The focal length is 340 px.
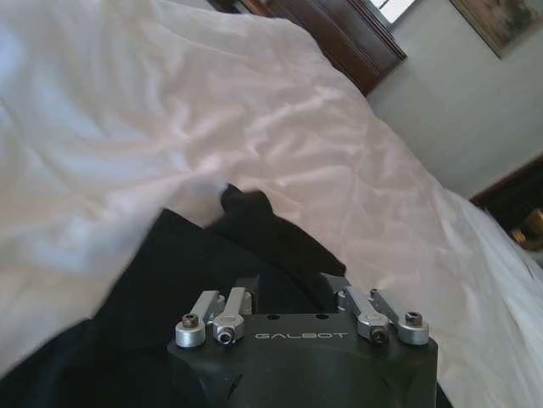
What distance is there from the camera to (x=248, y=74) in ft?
2.039

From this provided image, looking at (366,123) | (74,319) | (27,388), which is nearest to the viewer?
(27,388)

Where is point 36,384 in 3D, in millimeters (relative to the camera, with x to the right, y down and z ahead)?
(-111, 83, 156)

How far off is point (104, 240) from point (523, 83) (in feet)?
11.775

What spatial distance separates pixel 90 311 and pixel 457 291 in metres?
0.712

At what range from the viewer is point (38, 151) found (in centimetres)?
24.8

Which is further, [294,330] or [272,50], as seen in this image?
[272,50]

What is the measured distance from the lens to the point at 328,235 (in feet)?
1.475

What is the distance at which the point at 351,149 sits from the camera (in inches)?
30.84

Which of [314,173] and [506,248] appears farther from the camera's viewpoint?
[506,248]

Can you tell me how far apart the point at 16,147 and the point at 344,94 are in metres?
1.015

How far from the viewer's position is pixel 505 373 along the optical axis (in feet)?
2.031

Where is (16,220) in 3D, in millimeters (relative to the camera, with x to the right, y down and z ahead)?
(-164, 8, 212)

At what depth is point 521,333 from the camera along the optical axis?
868mm

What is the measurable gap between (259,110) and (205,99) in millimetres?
129

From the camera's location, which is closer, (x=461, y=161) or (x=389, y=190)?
(x=389, y=190)

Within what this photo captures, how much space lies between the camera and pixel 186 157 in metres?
0.353

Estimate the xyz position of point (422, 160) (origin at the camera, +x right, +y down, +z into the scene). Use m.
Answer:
(1.470, -0.476, 3.309)

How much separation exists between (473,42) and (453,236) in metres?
2.618

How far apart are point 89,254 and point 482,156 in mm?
3643

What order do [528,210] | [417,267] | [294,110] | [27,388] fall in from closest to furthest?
[27,388]
[417,267]
[294,110]
[528,210]

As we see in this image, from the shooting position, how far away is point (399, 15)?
2820 mm

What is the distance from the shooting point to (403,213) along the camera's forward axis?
760mm
